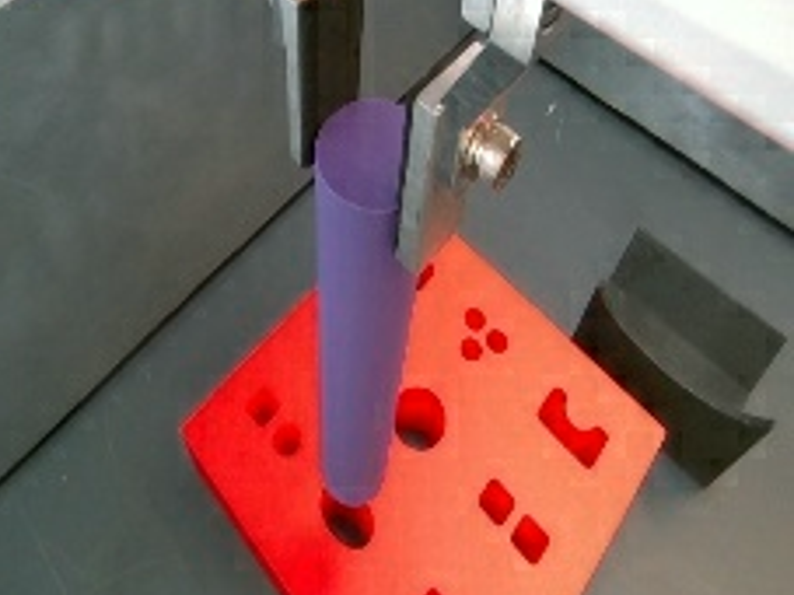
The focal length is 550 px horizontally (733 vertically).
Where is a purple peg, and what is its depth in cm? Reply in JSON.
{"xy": [365, 316], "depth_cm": 17.0}
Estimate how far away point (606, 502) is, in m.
0.34
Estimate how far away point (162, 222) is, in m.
0.44
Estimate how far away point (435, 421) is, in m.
0.38
